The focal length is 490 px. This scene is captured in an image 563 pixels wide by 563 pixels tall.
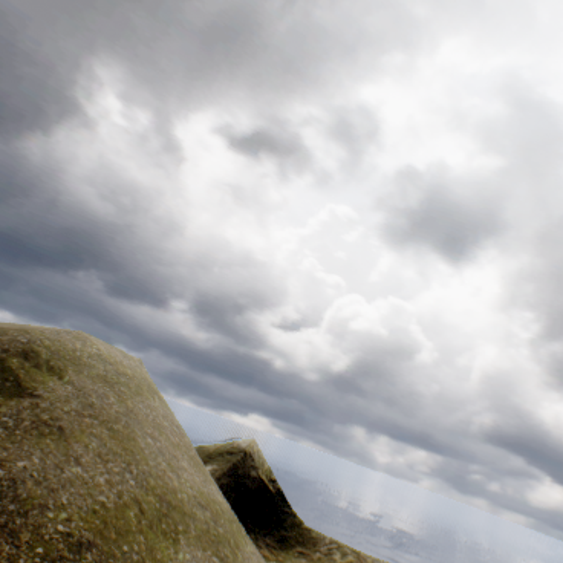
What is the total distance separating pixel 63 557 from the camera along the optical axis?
563cm

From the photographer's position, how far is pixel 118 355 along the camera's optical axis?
11.2 metres

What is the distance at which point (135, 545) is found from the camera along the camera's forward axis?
21.1ft

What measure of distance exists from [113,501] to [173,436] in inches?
140

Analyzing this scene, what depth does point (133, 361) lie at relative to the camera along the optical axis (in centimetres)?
1211

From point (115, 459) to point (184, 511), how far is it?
54.4 inches

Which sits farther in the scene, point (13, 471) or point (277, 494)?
point (277, 494)

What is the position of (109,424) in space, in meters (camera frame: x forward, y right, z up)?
(8.08, -2.68, -2.23)

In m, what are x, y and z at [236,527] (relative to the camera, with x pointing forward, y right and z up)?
(9.80, -0.82, -4.68)

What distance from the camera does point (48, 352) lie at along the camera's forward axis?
8.82 m

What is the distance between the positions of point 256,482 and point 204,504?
2124 centimetres

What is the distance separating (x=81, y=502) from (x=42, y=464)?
0.70 m

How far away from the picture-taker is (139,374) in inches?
460

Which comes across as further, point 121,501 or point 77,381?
point 77,381

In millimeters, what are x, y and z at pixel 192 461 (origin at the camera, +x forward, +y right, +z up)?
(10335, -1774, -3617)

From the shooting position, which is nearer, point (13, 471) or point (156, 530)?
point (13, 471)

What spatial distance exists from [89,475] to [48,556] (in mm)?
1357

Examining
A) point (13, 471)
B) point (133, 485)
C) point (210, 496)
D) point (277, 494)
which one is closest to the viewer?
point (13, 471)

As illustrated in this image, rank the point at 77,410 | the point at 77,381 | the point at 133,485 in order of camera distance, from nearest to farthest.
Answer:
the point at 133,485 < the point at 77,410 < the point at 77,381

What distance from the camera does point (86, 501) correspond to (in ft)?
21.3

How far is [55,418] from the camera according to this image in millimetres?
7385

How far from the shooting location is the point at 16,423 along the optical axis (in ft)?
22.9

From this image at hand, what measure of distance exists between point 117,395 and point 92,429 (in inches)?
57.5
